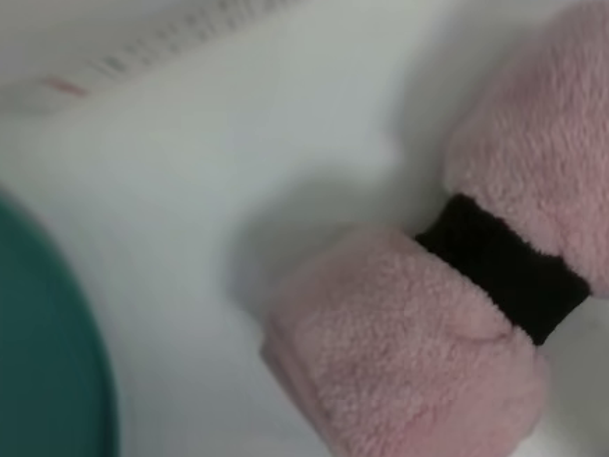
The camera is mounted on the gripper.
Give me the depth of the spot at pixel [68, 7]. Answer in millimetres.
approximately 256 millimetres

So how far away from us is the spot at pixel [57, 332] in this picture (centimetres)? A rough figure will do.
approximately 32 centimetres

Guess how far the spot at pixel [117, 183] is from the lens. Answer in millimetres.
approximately 322 millimetres

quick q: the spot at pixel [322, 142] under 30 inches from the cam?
yes

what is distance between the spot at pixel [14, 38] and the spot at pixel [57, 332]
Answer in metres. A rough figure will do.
approximately 0.12 metres

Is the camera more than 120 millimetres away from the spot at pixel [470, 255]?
yes

